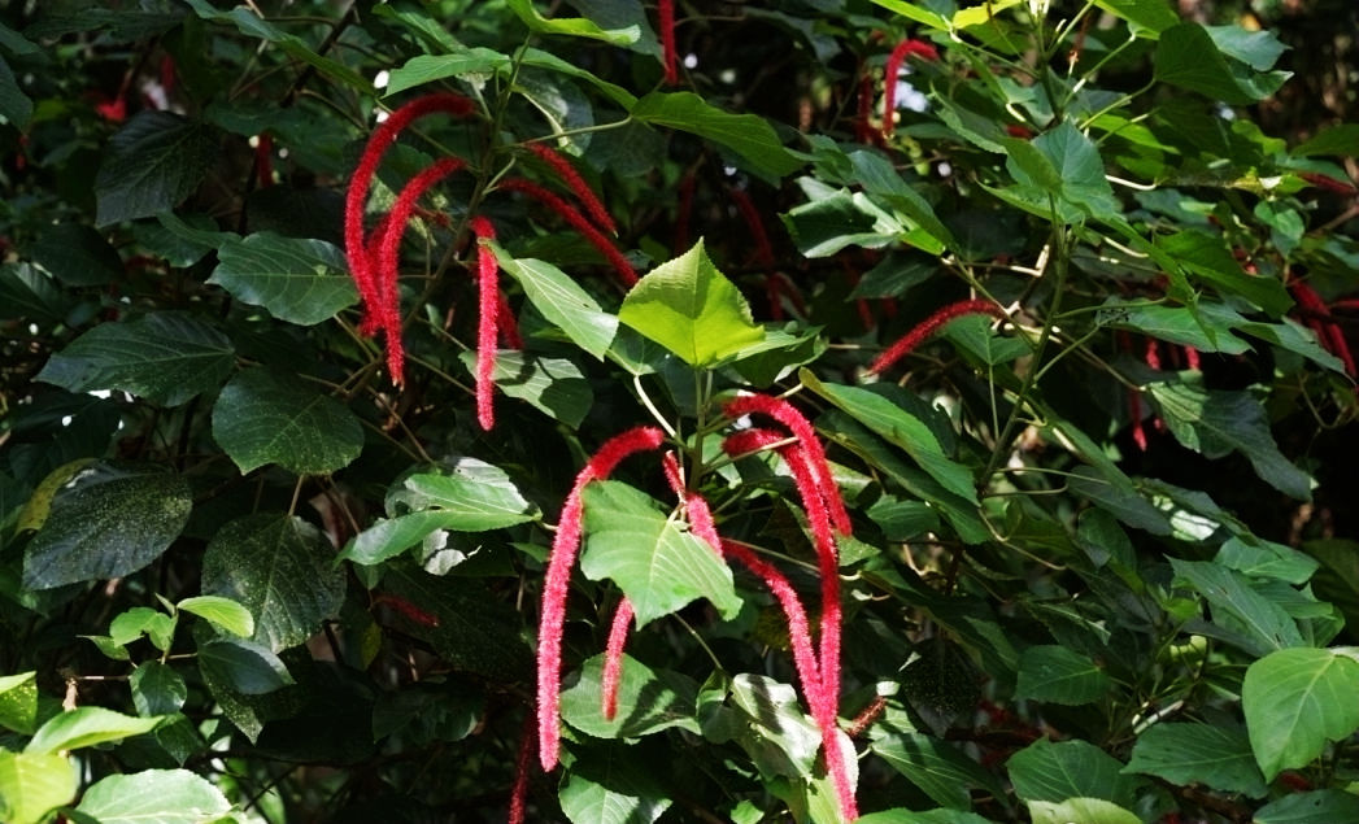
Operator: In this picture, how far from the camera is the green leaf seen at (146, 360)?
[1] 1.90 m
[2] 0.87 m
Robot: 1
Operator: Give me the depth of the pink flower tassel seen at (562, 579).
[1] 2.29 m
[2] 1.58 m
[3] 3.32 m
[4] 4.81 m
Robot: 2
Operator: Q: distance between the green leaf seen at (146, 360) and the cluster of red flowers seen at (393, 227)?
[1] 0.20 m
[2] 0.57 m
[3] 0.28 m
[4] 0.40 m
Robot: 3
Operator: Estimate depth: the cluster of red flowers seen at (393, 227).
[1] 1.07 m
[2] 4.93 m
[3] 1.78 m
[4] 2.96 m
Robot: 3
